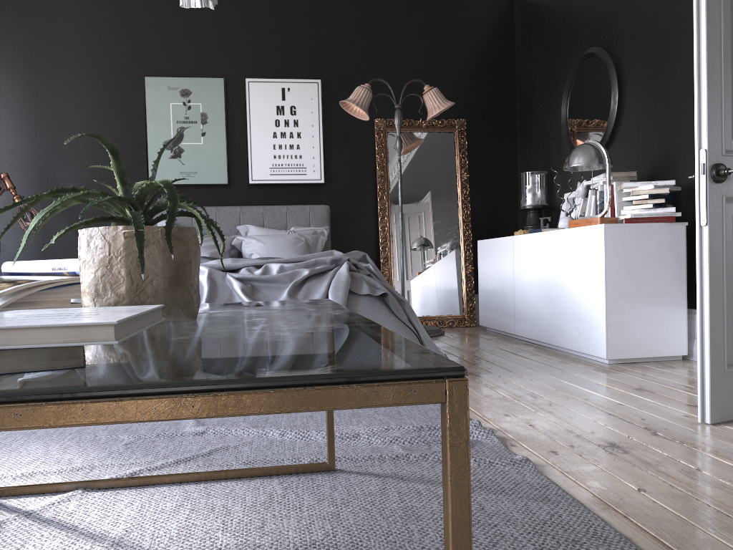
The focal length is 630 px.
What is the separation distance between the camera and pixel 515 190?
22.6 feet

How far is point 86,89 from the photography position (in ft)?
20.3

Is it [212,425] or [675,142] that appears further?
[675,142]

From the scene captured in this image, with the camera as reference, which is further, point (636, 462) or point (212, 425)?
point (212, 425)

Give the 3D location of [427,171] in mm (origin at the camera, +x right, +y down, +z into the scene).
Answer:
(642, -1218, 6656)

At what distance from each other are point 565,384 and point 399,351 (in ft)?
9.45

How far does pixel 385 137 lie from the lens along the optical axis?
6.58 m

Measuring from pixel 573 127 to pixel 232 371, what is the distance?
18.0 feet

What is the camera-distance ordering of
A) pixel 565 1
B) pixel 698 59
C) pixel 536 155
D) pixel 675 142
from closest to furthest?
pixel 698 59, pixel 675 142, pixel 565 1, pixel 536 155

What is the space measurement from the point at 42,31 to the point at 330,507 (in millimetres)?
6127

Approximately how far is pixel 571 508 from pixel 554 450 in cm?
55

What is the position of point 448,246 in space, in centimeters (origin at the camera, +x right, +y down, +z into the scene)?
(86, -43, 664)

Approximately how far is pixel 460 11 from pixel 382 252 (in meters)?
2.71

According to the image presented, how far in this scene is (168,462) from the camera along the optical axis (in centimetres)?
218

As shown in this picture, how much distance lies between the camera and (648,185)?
3992 mm

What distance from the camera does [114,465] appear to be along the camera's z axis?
2.18 m

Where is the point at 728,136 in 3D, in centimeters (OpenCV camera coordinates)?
(144, -60, 253)

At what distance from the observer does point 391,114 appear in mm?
6653

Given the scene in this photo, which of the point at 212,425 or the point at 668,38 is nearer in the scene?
the point at 212,425

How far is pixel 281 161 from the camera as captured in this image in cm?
644

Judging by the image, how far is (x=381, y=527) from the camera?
1607mm

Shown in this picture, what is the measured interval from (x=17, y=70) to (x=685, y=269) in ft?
19.9

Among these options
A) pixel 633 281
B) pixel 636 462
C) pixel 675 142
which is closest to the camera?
pixel 636 462
